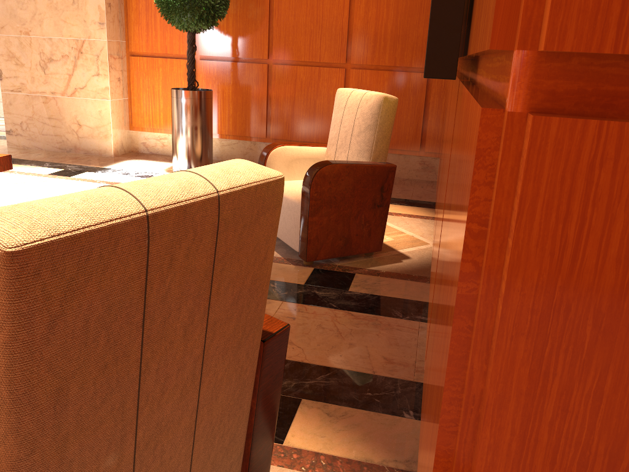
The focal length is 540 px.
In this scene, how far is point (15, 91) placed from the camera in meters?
5.90

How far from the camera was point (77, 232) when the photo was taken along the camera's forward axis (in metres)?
0.66

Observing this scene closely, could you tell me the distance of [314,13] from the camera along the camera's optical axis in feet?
17.4

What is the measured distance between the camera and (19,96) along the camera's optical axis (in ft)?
19.4

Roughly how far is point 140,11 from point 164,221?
219 inches

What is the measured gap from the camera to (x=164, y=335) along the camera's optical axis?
856mm

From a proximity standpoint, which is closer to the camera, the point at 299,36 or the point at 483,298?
the point at 483,298

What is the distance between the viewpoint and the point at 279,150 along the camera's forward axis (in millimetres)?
3475

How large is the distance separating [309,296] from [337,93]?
4.77 ft

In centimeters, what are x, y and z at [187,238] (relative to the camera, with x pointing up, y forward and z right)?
(-4, 83, -19)

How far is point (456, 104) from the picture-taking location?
128 cm

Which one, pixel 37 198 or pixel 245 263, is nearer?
pixel 245 263

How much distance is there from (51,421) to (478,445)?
1.77 ft

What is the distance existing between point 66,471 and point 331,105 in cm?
497

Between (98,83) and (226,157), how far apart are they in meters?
1.50

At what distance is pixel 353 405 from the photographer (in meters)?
1.89

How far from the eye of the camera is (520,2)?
457mm

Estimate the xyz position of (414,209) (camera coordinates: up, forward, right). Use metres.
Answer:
(0.04, 4.40, 0.81)

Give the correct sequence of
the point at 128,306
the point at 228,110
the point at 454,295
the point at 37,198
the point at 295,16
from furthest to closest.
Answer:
the point at 228,110
the point at 295,16
the point at 37,198
the point at 128,306
the point at 454,295

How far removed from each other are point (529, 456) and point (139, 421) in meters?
0.61

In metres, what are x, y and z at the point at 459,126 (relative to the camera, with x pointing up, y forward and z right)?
(0.15, 0.94, 0.25)

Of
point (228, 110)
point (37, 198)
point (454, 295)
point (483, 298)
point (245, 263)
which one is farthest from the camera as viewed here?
point (228, 110)

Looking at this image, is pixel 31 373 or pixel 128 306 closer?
pixel 31 373
